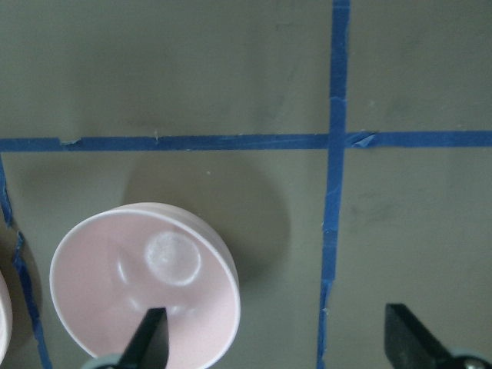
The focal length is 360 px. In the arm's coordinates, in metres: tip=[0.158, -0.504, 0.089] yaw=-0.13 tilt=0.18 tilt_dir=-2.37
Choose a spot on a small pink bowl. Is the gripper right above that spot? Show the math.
Small pink bowl: pixel (134, 257)
Where the gripper would land: (280, 236)
Error right in the picture ~ -0.108 m
Error up in the picture ~ -0.019 m
Picture right, in the arm's axes = (cos(yaw), sin(yaw)) = (cos(-0.13), sin(-0.13)) = (0.992, -0.130)
Picture up, in the arm's axes = (-sin(yaw), cos(yaw)) = (0.130, 0.992)
Move = error right * picture right + error up * picture up = -0.108 * (0.992, -0.130) + (-0.019) * (0.130, 0.992) = (-0.110, -0.005) m
Target = tip + move = (0.158, -0.504) + (-0.110, -0.005) = (0.048, -0.509) m
Distance to move = sqrt((-0.110)**2 + (-0.005)**2) = 0.110 m
Lined up (within 0.02 m)? 0.110 >= 0.02, so no
